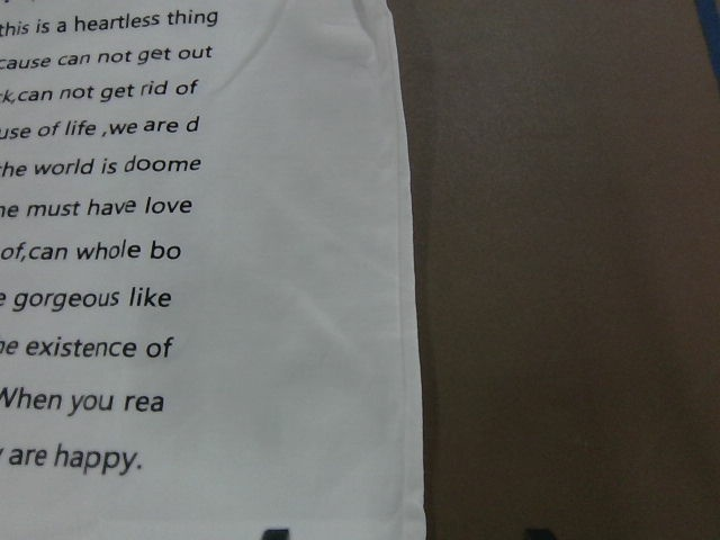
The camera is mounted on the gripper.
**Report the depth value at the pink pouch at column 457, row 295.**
no pink pouch visible

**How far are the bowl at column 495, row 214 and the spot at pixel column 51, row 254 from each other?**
can't see any bowl

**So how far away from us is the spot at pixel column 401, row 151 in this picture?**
~9.5 inches

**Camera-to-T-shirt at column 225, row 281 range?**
~9.1 inches

